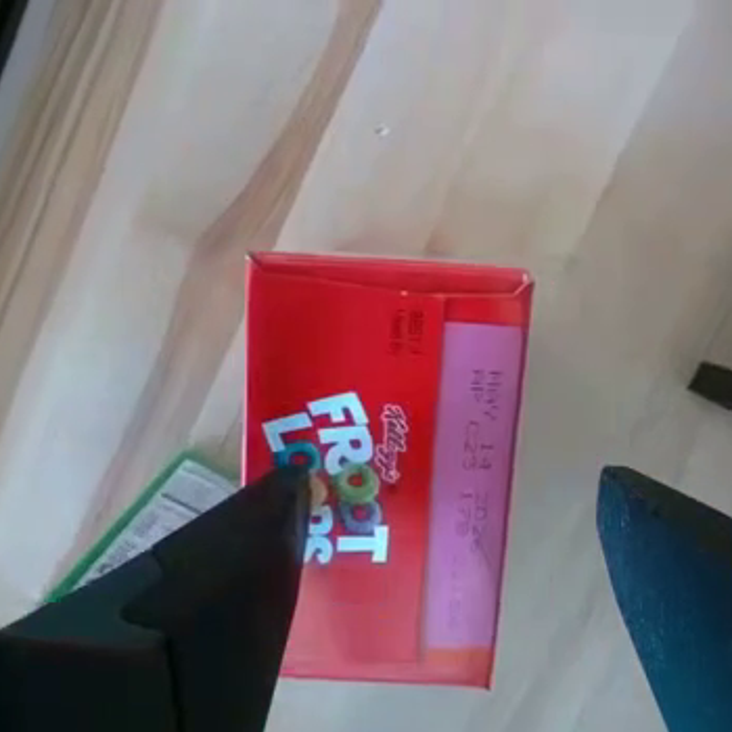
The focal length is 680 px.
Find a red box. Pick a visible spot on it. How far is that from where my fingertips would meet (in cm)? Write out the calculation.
Where the fingertips would meet: at (462, 500), depth ≈ 11.0 cm
Red box: at (383, 335), depth ≈ 10.5 cm
Ahead = object depth - fingertip depth = 10.5 - 11.0 = -0.5 cm
Right of the fingertips ≈ -1.3 cm
Down from the fingertips ≈ -2.6 cm
Straight-line distance = √(ahead² + right² + down²) = √((-0.5)² + (-1.3)² + (-2.6)²) = 2.9 cm
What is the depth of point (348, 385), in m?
0.107
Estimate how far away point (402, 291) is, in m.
0.104
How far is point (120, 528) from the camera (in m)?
0.225
